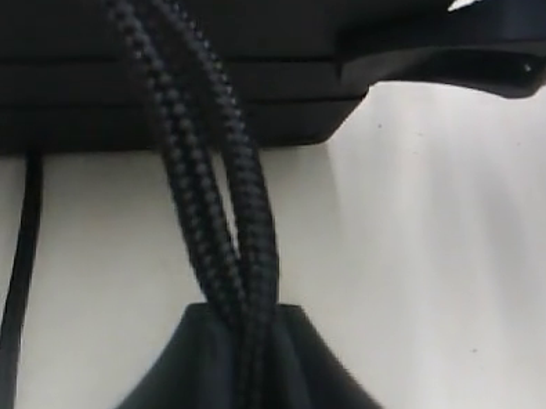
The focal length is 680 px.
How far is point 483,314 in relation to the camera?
297 mm

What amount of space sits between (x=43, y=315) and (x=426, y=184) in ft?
0.618

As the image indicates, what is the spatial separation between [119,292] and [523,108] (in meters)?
0.244

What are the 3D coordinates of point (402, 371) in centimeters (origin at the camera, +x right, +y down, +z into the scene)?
(5.2, 6.7, 27.5)

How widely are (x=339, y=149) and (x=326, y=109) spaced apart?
0.183ft

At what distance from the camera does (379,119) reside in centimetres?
36.0

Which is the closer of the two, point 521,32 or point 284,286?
point 521,32

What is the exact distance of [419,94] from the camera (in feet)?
1.236

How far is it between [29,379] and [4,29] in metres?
0.126

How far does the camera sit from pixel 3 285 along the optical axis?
0.881ft

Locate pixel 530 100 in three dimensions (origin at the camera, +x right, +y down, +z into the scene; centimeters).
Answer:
(14.4, -5.8, 38.8)

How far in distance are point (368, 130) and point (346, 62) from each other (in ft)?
0.430

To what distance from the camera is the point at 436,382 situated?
10.81 inches

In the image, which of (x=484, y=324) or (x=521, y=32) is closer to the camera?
(x=521, y=32)

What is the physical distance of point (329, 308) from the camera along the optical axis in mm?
286

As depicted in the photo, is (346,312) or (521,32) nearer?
(521,32)

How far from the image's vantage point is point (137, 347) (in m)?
0.262

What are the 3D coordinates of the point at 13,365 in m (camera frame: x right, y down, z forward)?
(-0.095, 0.059, 0.248)

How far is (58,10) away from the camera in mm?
192

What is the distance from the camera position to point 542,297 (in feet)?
1.008

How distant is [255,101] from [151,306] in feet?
0.303
